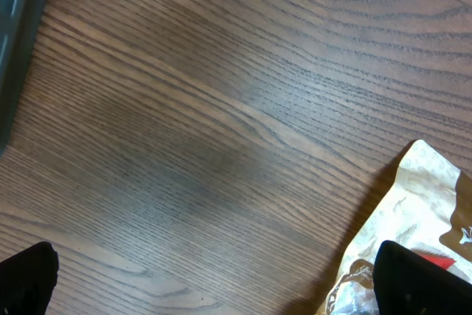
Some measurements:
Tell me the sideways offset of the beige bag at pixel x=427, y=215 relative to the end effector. 15.4 centimetres to the right.
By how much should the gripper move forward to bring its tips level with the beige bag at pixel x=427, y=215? About 8.7 centimetres.
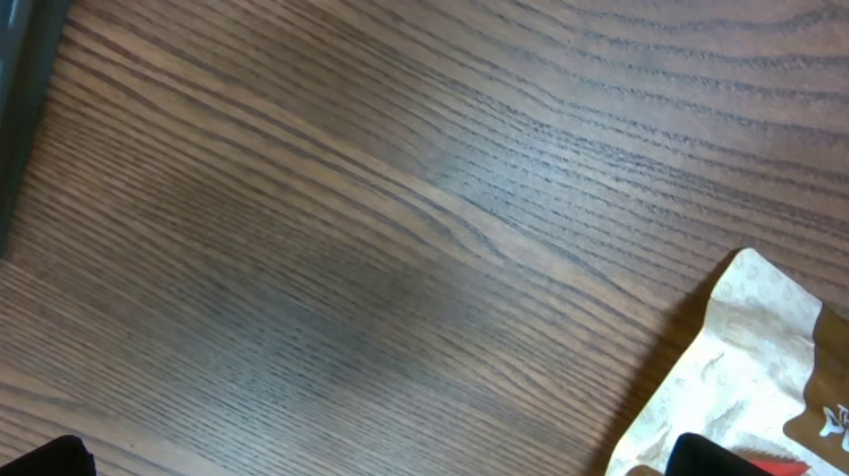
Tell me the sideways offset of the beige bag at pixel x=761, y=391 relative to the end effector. 15.0 centimetres to the right.
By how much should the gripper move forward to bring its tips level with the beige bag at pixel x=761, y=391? About 8.3 centimetres.
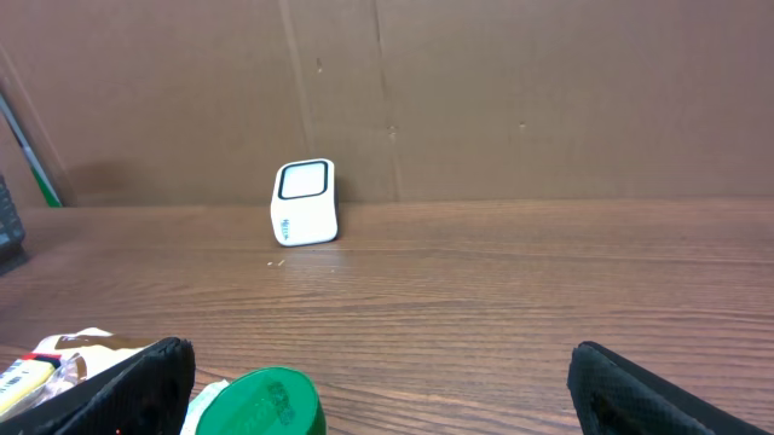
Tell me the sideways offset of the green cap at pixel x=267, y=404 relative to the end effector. 6.5 centimetres to the left.
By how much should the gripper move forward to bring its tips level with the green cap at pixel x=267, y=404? About 8.1 centimetres.
